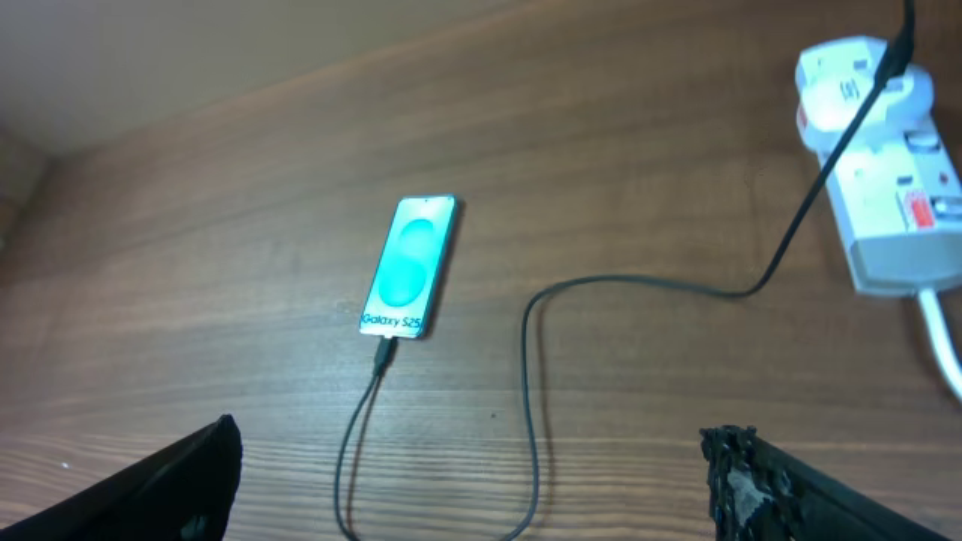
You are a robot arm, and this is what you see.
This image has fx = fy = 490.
Measure the phone for me, longest side. About 5.7 inches.
